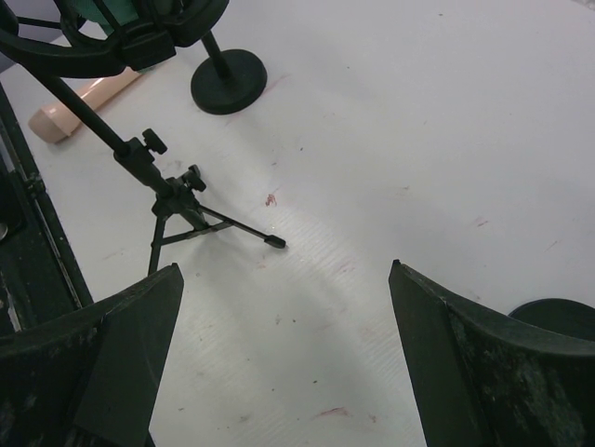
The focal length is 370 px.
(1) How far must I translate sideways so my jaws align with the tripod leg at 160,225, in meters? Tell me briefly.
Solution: Something like 0.128 m left.
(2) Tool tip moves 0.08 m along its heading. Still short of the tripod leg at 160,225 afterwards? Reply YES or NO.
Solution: YES
